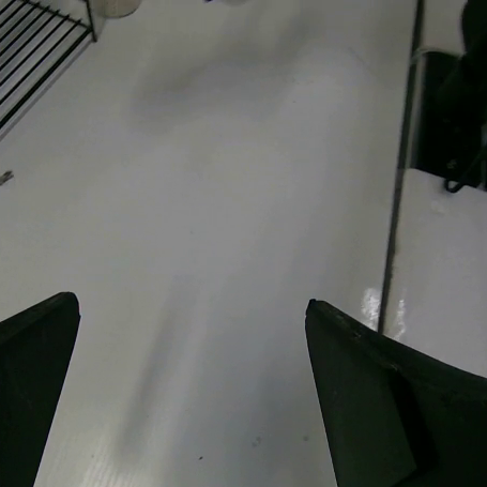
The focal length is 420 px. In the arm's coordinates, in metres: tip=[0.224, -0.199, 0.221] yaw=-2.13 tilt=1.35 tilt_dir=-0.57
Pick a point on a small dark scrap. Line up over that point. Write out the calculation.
Small dark scrap: pixel (0, 182)
Going straight down, the gripper lands at: (185, 399)
Error right in the picture ≈ -0.187 m
Error up in the picture ≈ 0.198 m
Picture right, in the arm's axes = (cos(yaw), sin(yaw)) = (cos(-2.13), sin(-2.13)) = (-0.531, -0.848)
Picture up, in the arm's axes = (-sin(yaw), cos(yaw)) = (0.848, -0.531)
Move = error right × picture right + error up × picture up = -0.187 × (-0.531, -0.848) + 0.198 × (0.848, -0.531) = (0.267, 0.053) m
Goal = tip + move = (0.224, -0.199) + (0.267, 0.053) = (0.491, -0.146) m
Length of the move = √(0.267² + 0.053²) = 0.272 m
Lined up already (within 0.02 m)? 0.272 ≥ 0.02, so no
